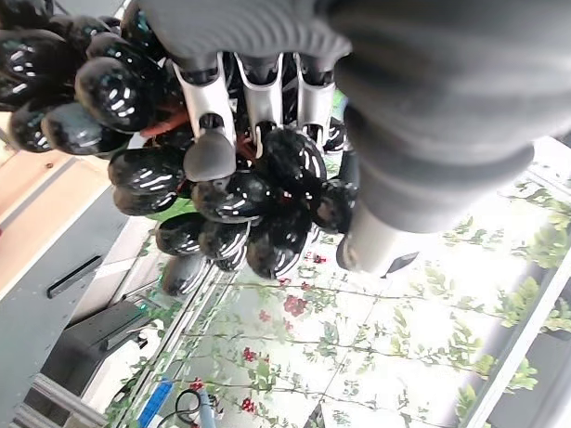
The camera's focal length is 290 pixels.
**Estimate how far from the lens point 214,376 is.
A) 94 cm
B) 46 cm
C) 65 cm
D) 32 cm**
A) 94 cm

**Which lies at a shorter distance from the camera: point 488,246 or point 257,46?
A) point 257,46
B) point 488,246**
A) point 257,46

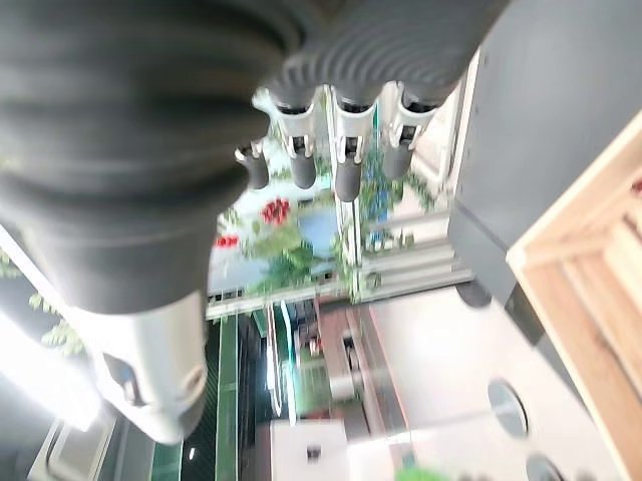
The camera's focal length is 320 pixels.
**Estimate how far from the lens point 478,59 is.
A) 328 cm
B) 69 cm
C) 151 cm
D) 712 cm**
B) 69 cm

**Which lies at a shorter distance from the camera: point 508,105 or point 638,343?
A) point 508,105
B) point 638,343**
B) point 638,343

